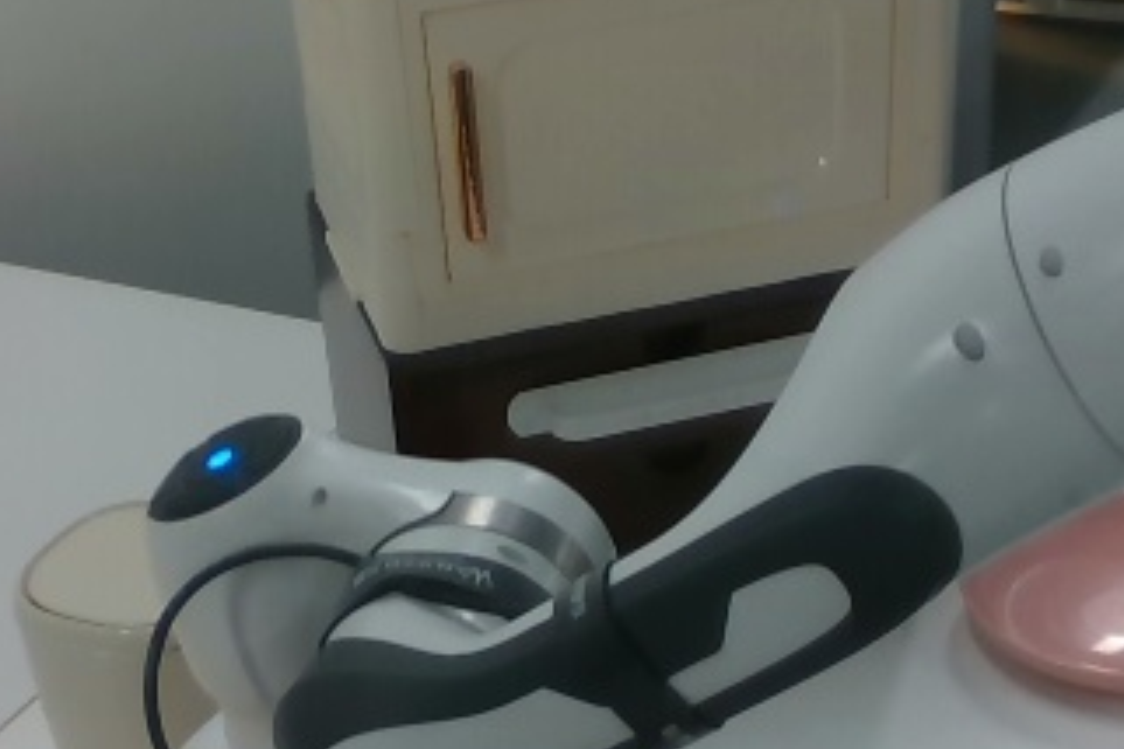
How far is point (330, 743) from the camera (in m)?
0.722
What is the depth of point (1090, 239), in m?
0.626
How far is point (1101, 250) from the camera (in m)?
0.624
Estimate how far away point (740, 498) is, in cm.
66.8
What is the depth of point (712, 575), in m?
0.665
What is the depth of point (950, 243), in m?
0.661
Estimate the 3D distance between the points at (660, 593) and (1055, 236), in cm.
16.1
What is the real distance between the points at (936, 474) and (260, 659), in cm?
28.6
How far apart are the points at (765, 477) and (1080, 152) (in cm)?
13.6
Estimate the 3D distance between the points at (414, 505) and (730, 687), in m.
0.164
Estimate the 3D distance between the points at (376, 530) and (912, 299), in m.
0.233
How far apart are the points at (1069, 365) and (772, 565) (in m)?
0.107
